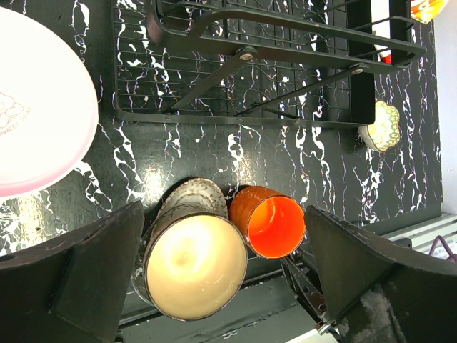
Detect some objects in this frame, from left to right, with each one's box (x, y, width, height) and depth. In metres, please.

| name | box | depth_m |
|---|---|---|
| black dish rack | [113, 0, 313, 127] | 0.175 |
| beige cup | [132, 202, 116, 119] | 0.381 |

